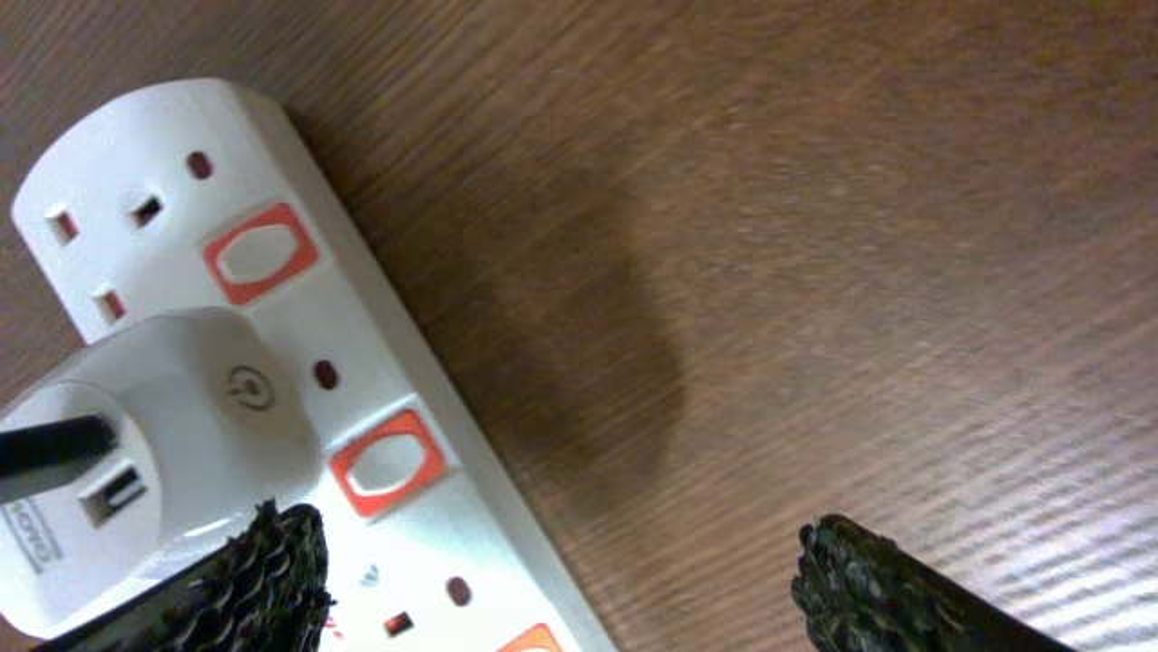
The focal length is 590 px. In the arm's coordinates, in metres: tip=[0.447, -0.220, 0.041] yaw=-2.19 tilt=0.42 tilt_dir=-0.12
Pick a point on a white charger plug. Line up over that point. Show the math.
White charger plug: pixel (178, 379)
Spot straight below the gripper: (616, 455)
Error right in the picture ≈ -0.073 m
Error up in the picture ≈ 0.024 m
Picture right, in the arm's axes = (cos(yaw), sin(yaw)) = (cos(-2.19), sin(-2.19)) = (-0.580, -0.814)
Picture up, in the arm's axes = (-sin(yaw), cos(yaw)) = (0.814, -0.580)
Move = error right × picture right + error up × picture up = -0.073 × (-0.580, -0.814) + 0.024 × (0.814, -0.580) = (0.062, 0.046) m
New position = tip + move = (0.447, -0.220) + (0.062, 0.046) = (0.509, -0.174) m
Distance to move = √(0.062² + 0.046²) = 0.077 m
Lined up before the move (within 0.02 m)? 0.077 ≥ 0.02, so no
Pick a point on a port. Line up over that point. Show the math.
Port: pixel (122, 489)
Spot straight below the gripper: (616, 455)
Error right in the picture ≈ -0.080 m
Error up in the picture ≈ 0.005 m (measured in the arm's xy plane; from this camera angle, the point appears below the landing spot)
Picture right, in the arm's axes = (cos(yaw), sin(yaw)) = (cos(-2.19), sin(-2.19)) = (-0.580, -0.814)
Picture up, in the arm's axes = (-sin(yaw), cos(yaw)) = (0.814, -0.580)
Move = error right × picture right + error up × picture up = -0.080 × (-0.580, -0.814) + 0.005 × (0.814, -0.580) = (0.050, 0.062) m
New position = tip + move = (0.447, -0.220) + (0.050, 0.062) = (0.497, -0.158) m
Distance to move = √(0.050² + 0.062²) = 0.080 m
Lined up before the move (within 0.02 m)? 0.080 ≥ 0.02, so no
